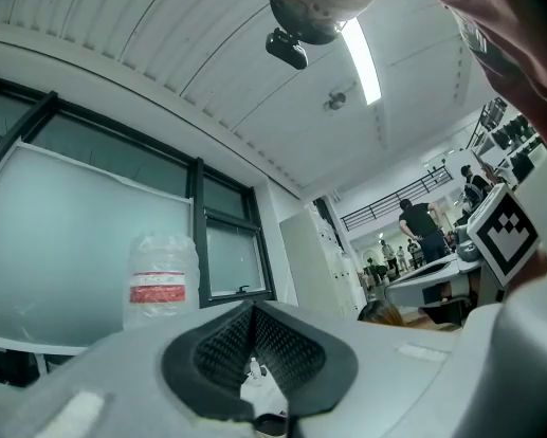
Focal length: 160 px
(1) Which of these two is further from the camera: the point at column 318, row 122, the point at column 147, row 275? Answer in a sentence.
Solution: That's the point at column 318, row 122.
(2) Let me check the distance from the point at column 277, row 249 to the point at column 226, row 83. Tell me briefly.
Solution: 1.90 metres or so.
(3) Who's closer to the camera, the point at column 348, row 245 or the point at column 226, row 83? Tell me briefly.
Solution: Going with the point at column 226, row 83.
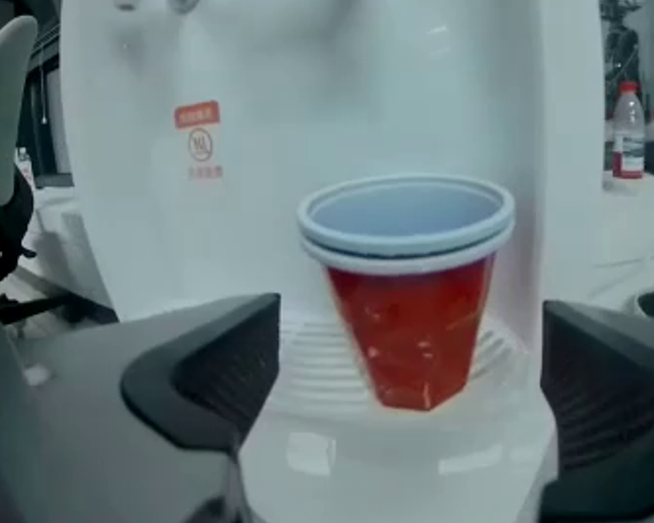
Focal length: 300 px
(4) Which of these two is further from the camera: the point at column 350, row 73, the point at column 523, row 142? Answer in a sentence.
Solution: That's the point at column 350, row 73.
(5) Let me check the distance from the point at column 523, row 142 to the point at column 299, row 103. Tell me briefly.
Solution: 0.11 metres or so.
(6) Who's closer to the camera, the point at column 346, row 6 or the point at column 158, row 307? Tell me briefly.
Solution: Going with the point at column 346, row 6.
